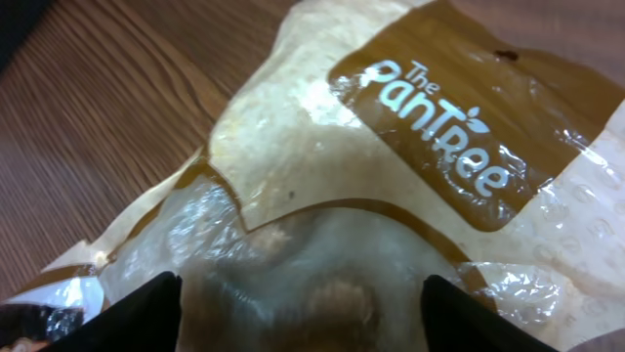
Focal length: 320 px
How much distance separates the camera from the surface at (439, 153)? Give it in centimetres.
9.7 cm
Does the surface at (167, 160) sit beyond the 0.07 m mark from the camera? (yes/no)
yes
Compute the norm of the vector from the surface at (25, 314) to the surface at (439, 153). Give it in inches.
6.2 in
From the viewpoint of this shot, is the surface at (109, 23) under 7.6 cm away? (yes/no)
no
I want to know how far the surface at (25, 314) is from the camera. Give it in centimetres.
11.5 cm
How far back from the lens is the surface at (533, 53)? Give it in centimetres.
10.8 cm
